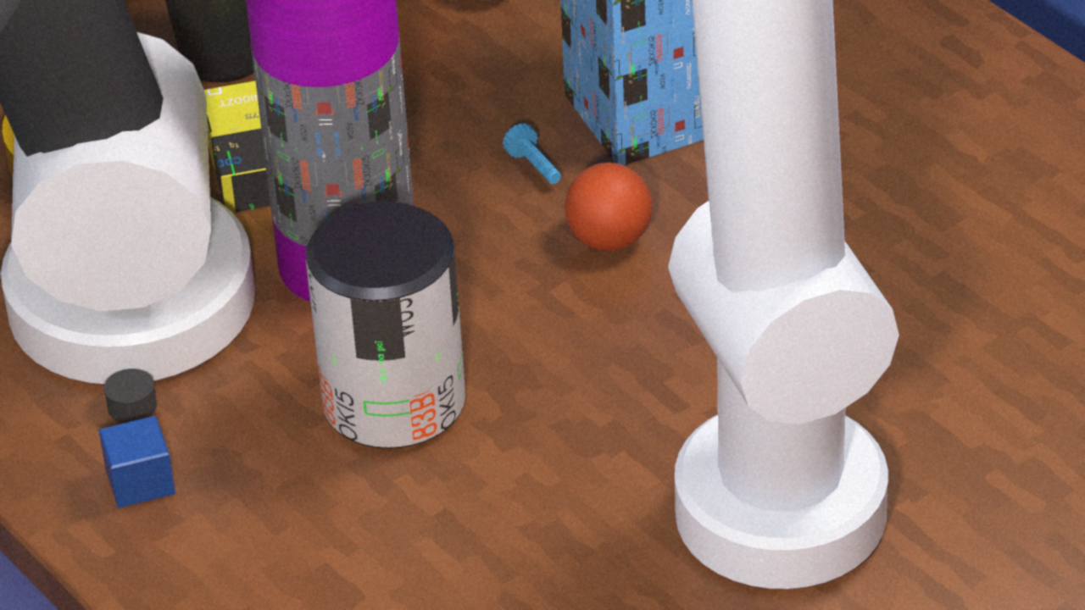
Depth of the cap located at (130, 395) from the viewer? No need to be exact.
=> approx. 1.8 m
Now determine: pixel (1009, 9) or the ball located at (608, 207), which is farther from the camera?
=> pixel (1009, 9)
Less than 4 m between the lens and pixel (165, 187)? Return a boolean.
=> true
If you stretched a string from the ball located at (608, 207) straight to the block located at (136, 462), how long would it be? No need to be exact.
=> approx. 0.3 m
Find the distance between the block located at (136, 462) and the camera. No need to be exact.
=> approx. 1.8 m
